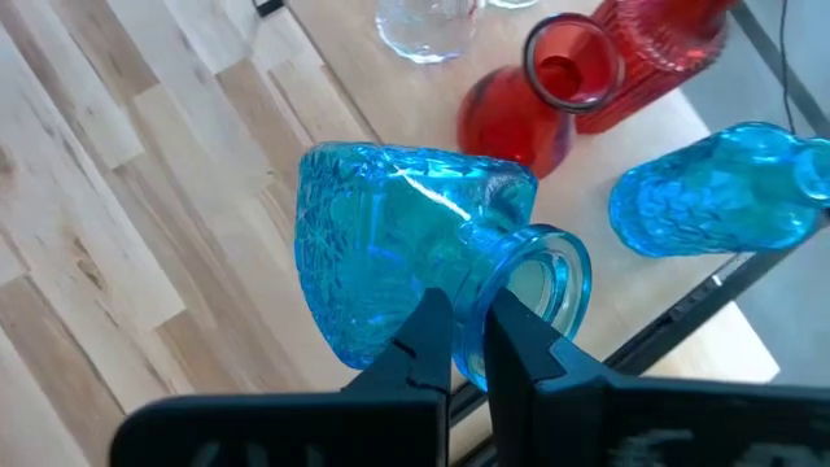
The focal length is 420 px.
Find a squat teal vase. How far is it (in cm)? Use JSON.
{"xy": [730, 195], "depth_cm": 19.9}
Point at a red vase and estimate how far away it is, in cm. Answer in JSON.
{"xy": [667, 33], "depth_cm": 18.7}
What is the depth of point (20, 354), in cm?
35.5
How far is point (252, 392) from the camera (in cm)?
39.2
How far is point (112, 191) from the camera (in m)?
0.377
